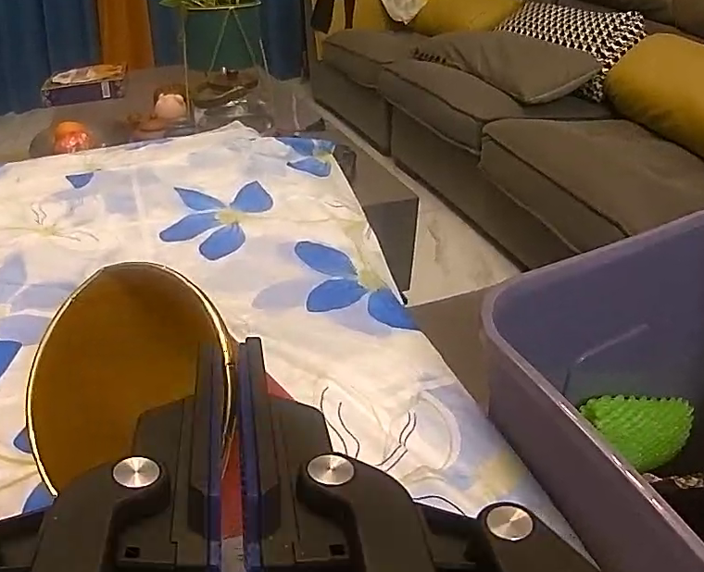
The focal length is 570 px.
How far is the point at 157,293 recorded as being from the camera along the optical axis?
0.154 m

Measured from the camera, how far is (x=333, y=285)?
0.348 metres

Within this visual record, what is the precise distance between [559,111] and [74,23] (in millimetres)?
2530

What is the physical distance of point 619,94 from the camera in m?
1.557

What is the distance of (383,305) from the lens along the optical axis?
1.086ft

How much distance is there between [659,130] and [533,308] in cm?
150.1

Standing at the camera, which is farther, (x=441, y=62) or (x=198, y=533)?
(x=441, y=62)

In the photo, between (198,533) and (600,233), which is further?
(600,233)

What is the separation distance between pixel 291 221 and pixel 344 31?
7.670 ft

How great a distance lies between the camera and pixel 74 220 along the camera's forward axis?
1.307 ft

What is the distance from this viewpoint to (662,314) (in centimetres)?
32.6

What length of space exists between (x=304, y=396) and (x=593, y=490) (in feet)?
0.466

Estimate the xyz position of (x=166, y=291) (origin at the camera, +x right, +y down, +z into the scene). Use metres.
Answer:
(-0.051, 0.002, 0.152)

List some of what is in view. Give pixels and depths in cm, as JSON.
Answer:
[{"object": "grey sofa", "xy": [598, 116], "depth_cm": 161.0}]

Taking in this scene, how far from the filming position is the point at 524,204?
136.5 cm

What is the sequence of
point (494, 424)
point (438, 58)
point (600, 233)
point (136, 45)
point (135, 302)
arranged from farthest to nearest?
point (136, 45), point (438, 58), point (600, 233), point (494, 424), point (135, 302)

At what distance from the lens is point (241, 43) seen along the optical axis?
118.6 centimetres

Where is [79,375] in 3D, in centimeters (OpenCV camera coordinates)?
(-7.7, 2.7, 15.0)
